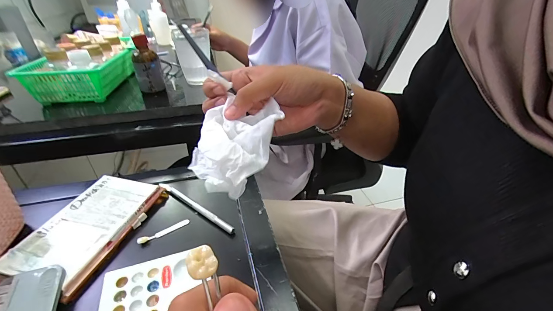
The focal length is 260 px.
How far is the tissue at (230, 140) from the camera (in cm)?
22.4
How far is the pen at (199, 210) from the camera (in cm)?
32.7
